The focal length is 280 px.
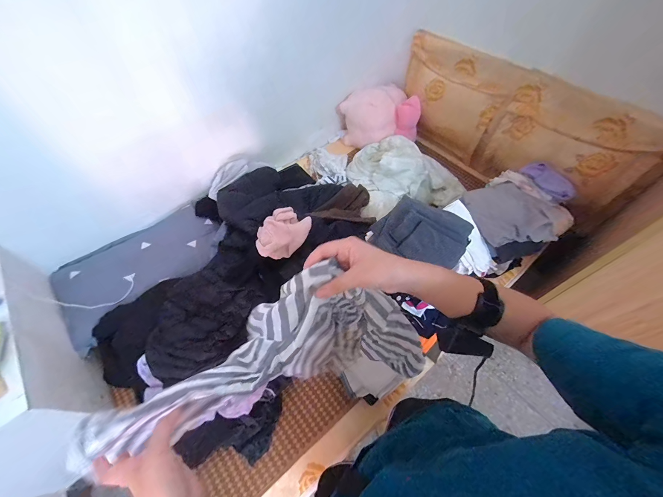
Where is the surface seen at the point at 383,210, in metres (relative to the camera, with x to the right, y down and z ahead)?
(0.222, -0.161, 1.196)

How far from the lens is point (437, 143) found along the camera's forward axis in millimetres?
1513

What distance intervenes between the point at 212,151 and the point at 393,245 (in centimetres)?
126.4

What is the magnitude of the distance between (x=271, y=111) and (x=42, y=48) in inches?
35.44

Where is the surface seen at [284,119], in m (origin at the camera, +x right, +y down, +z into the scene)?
(-0.258, -0.713, 1.545)

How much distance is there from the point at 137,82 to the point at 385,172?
119.6cm

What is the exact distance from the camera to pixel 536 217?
91.6cm

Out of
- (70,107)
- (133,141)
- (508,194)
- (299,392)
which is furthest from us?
(133,141)

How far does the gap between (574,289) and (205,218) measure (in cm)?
150.0

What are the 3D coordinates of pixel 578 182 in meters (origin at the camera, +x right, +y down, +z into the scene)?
(0.958, -0.256, 1.086)

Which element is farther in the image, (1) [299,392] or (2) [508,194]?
(2) [508,194]

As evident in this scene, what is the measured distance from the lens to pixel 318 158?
1494 millimetres

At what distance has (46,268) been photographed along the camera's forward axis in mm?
1285

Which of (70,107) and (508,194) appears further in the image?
(70,107)

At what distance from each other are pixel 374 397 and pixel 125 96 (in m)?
1.624

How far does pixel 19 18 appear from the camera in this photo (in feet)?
3.296

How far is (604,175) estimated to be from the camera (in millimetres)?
1014

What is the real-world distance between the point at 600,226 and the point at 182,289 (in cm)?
165.6

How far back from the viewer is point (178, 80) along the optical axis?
132.1 centimetres

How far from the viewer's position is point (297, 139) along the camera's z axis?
160.3 cm

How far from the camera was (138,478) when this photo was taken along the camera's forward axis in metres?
0.268

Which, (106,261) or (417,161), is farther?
(417,161)

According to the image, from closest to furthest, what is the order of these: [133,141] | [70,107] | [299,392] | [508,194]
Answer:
1. [299,392]
2. [508,194]
3. [70,107]
4. [133,141]
